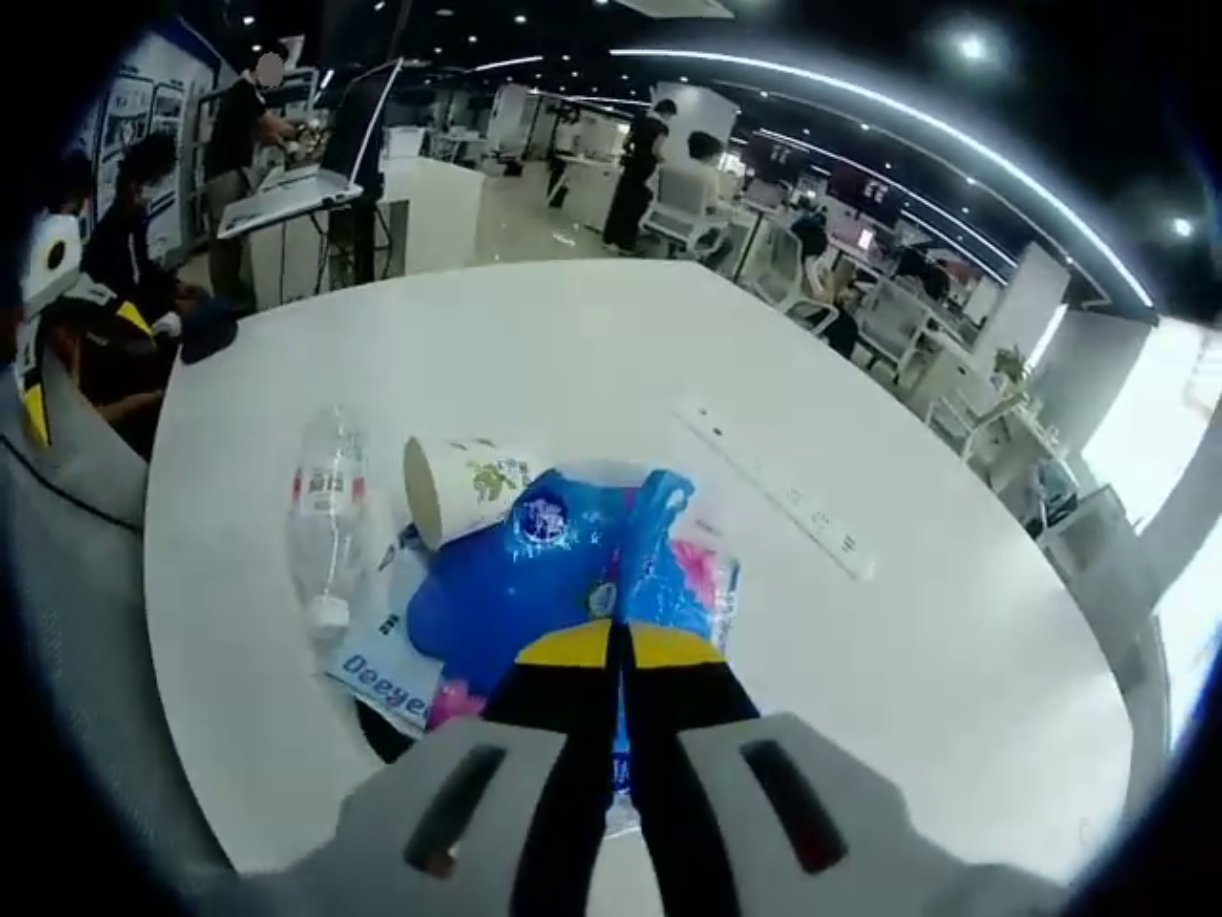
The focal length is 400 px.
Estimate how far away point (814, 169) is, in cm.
234.0
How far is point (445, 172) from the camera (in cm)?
150.1
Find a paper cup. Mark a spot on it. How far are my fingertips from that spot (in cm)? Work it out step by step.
Where the fingertips would meet: pixel (652, 613), depth ≈ 12.8 cm
Paper cup: pixel (464, 486), depth ≈ 22.0 cm
Forward = object depth − fingertip depth = 22.0 − 12.8 = 9.2 cm
Right of the fingertips ≈ -10.0 cm
Down from the fingertips ≈ -3.4 cm
Total distance = √(forward² + right² + down²) = √(9.2² + (-10.0)² + (-3.4)²) = 14.0 cm
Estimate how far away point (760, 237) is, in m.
3.026
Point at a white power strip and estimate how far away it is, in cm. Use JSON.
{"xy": [697, 419], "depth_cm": 46.0}
